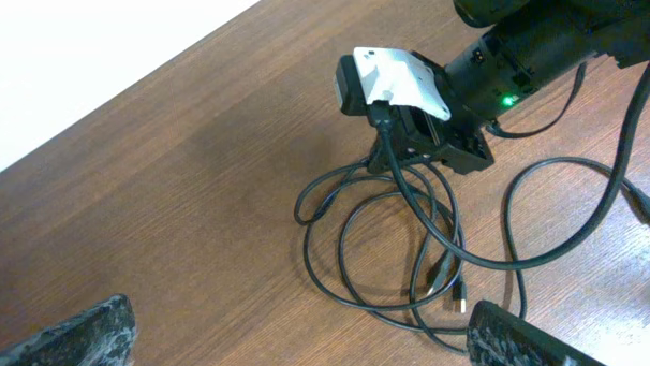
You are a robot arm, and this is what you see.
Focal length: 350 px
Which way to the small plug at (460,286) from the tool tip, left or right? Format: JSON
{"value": "right"}
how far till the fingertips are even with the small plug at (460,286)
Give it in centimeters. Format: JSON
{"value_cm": 22.6}
